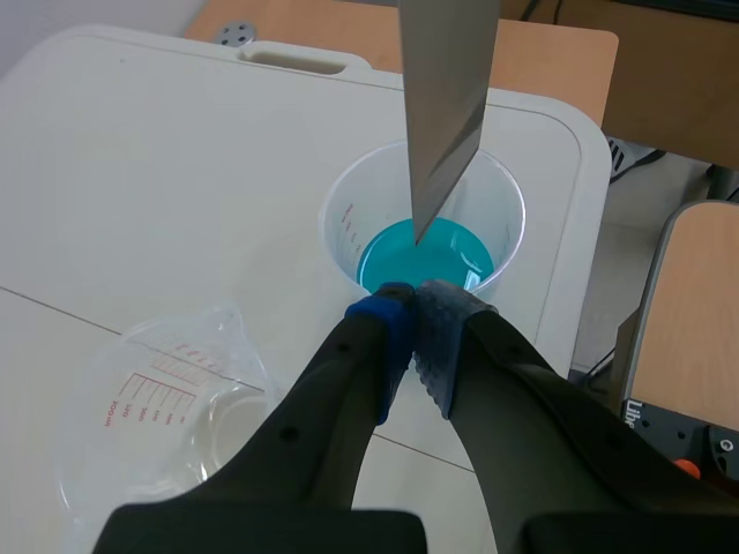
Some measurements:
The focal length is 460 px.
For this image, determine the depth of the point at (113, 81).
Looks like 416 millimeters.
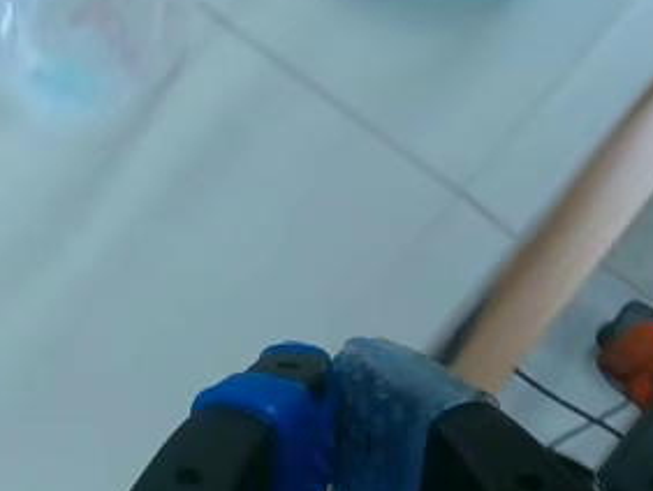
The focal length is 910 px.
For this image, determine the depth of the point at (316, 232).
Looks like 280 millimeters.
